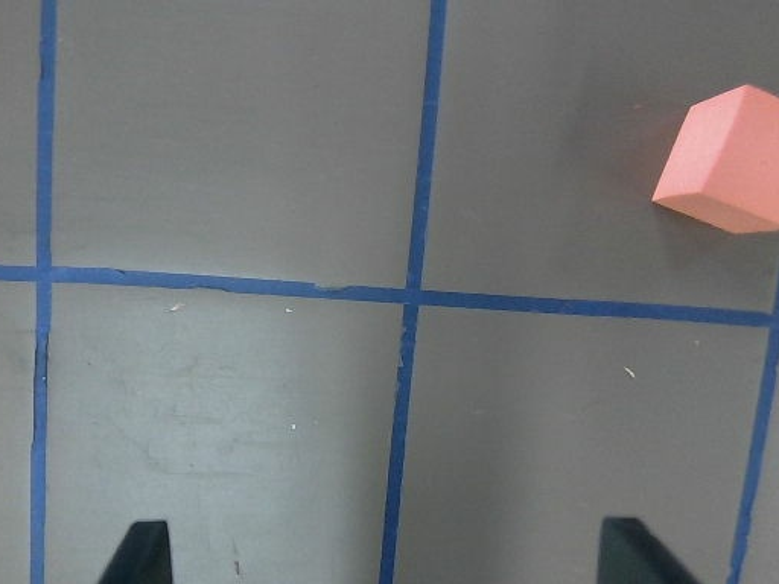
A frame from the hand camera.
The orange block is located 14 inches from the end effector's fingertips.
